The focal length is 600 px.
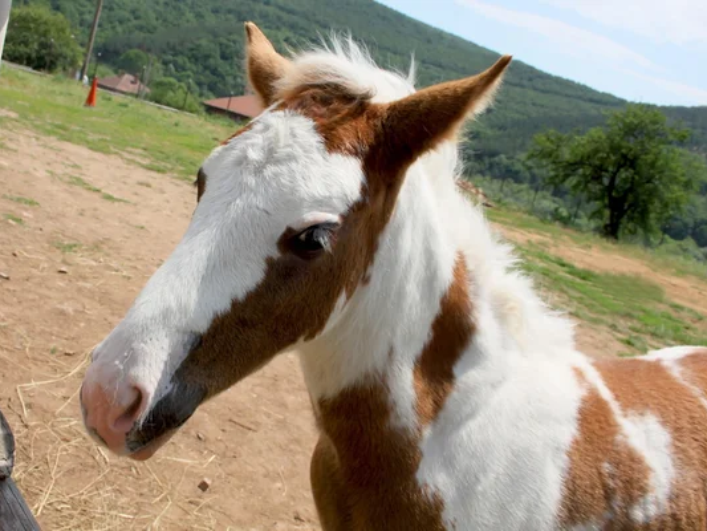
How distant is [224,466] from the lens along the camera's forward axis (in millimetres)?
3751

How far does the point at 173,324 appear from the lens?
1508mm

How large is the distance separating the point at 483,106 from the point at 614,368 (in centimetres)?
144

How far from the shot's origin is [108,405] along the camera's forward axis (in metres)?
1.42

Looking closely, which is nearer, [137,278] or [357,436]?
[357,436]

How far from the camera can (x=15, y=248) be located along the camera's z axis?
5.66 m

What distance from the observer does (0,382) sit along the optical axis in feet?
12.2

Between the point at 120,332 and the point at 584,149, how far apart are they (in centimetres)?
4235

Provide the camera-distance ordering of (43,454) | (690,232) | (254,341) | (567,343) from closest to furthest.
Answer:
(254,341)
(567,343)
(43,454)
(690,232)

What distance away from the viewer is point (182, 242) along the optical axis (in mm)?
1627

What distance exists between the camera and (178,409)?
5.12 feet

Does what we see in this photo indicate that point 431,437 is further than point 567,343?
No

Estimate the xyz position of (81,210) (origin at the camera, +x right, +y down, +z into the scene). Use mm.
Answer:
(-3473, -703, 7651)

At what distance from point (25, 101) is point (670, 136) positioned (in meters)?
37.0

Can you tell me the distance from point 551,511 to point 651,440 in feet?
2.09

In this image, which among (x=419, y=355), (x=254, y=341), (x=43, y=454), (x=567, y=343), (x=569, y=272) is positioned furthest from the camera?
(x=569, y=272)

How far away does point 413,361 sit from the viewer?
205cm

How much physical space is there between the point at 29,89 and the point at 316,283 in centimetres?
2430

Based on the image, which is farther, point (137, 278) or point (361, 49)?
point (137, 278)

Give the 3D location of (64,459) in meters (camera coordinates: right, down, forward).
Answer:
(-1.60, 1.07, 3.30)

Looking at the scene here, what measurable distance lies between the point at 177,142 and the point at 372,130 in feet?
58.2

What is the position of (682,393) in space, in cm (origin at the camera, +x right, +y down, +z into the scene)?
(142, 55, 264)

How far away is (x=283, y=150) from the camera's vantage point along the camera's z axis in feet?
5.54
